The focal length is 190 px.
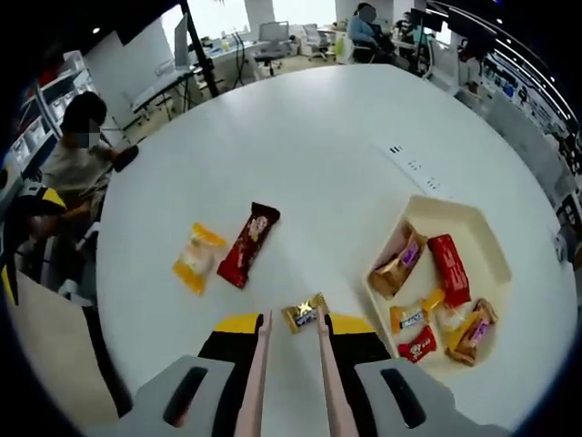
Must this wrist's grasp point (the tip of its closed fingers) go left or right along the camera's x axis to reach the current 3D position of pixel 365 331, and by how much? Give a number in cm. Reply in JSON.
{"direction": "right", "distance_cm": 2.4}

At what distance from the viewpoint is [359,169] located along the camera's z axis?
26.8 centimetres

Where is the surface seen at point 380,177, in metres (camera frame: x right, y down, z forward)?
(0.126, -0.068, 0.257)

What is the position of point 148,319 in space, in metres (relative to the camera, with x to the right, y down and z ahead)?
(-0.226, 0.146, 0.206)

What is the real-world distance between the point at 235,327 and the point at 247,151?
0.990ft

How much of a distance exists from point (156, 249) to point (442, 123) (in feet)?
2.149

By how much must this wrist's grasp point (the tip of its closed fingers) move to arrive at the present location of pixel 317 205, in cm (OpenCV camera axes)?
(1.9, -8.0, 12.1)

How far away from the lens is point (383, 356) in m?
0.060

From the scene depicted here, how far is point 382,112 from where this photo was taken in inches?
13.29

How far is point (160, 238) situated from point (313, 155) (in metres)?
0.289

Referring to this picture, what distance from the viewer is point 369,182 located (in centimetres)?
25.6

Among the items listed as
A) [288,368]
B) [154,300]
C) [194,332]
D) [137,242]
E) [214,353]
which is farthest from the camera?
[137,242]

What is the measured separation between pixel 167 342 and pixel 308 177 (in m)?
0.320

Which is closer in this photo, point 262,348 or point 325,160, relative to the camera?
point 262,348

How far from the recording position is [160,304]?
217mm

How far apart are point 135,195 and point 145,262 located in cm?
19.3

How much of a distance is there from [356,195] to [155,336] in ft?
1.174

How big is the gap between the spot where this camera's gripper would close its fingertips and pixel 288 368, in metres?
0.106

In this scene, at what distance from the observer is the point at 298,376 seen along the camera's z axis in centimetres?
15.8

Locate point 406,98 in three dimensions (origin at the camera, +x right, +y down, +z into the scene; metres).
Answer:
(0.300, -0.340, 0.371)

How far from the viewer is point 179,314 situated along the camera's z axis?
0.208 m

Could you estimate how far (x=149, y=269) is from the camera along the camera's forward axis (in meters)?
0.244

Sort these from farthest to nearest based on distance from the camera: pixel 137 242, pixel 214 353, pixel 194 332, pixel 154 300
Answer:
pixel 137 242
pixel 154 300
pixel 194 332
pixel 214 353

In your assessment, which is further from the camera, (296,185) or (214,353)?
(296,185)

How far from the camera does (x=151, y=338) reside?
0.188m

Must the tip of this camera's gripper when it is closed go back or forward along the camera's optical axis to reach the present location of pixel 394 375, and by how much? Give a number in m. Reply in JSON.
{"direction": "back", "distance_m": 0.081}

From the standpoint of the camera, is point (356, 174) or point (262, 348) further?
point (356, 174)
